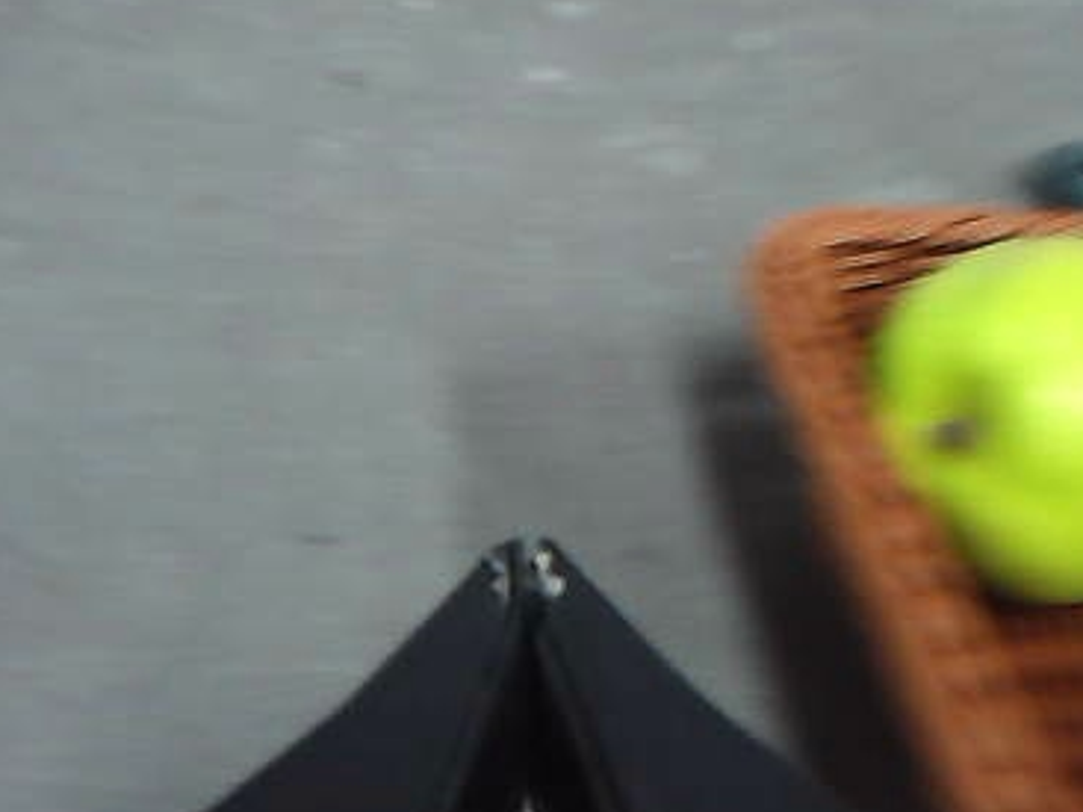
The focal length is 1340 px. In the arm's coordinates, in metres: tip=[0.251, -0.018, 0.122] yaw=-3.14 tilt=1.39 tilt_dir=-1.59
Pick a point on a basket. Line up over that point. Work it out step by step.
Basket: pixel (1040, 609)
Where the gripper would land: below the picture
Gap right in the picture: about 0.122 m
Gap up in the picture: about 0.112 m
Picture right, in the arm's axes = (cos(yaw), sin(yaw)) = (cos(-3.14), sin(-3.14)) = (-1.000, -0.002)
Picture up, in the arm's axes = (-sin(yaw), cos(yaw)) = (0.002, -1.000)
Move = gap right * picture right + gap up * picture up = 0.122 * (-1.000, -0.002) + 0.112 * (0.002, -1.000) = (-0.122, -0.112) m
Goal = tip + move = (0.251, -0.018) + (-0.122, -0.112) = (0.129, -0.130) m
Distance to move = sqrt((-0.122)^2 + (-0.112)^2) = 0.166 m
Lined up before moving (within 0.02 m)? 0.166 >= 0.02, so no
